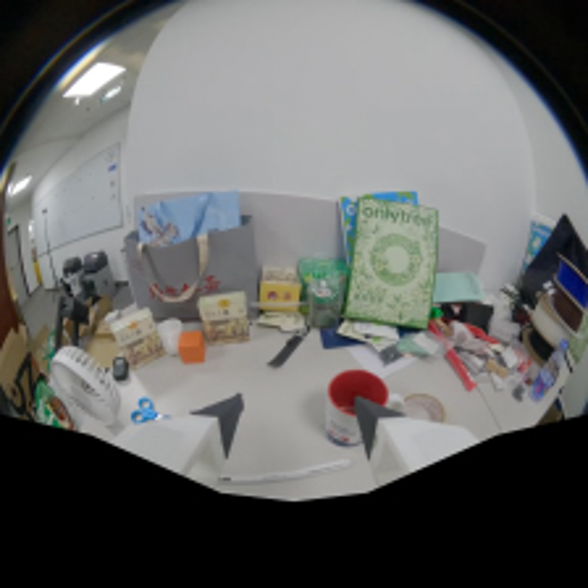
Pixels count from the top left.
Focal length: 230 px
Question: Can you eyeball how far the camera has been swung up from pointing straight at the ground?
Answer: 61°

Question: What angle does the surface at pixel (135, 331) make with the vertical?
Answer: 2°

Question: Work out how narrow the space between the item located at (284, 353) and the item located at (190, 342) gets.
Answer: 13.3 centimetres

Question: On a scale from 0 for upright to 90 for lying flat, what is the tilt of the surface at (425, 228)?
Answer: 27°

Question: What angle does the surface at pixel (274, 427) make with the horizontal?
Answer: 0°

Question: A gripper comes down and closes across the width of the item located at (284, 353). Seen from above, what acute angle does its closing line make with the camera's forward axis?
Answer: 59°

